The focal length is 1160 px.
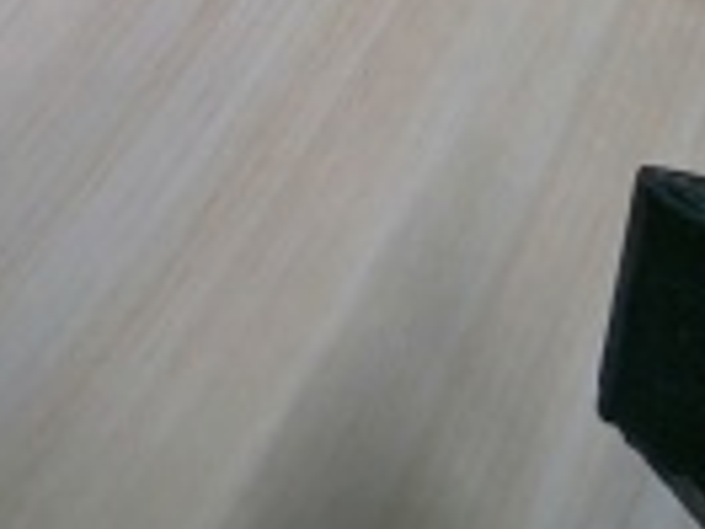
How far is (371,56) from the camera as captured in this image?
148 mm

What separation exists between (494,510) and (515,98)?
0.050 metres

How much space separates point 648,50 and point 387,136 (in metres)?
0.037

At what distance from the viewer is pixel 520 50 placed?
153 millimetres

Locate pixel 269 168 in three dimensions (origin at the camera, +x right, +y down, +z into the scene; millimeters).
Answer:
(-10, -11, 139)

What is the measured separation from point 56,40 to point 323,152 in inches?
1.39

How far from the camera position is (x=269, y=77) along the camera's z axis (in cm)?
14.4

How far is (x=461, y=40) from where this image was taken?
0.152 meters

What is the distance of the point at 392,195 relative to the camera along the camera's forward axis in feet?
0.464

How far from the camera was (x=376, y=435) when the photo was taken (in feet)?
0.427

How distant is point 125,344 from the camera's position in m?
0.127

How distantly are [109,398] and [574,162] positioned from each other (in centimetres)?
6.3

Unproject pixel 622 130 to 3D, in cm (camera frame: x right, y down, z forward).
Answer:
(3.1, -1.7, 15.2)

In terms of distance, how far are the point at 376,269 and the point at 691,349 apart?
0.155 ft

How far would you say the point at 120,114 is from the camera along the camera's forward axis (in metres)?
0.137

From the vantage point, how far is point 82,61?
0.138 metres

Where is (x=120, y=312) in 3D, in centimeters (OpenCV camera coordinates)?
(-2.6, 0.5, 12.8)
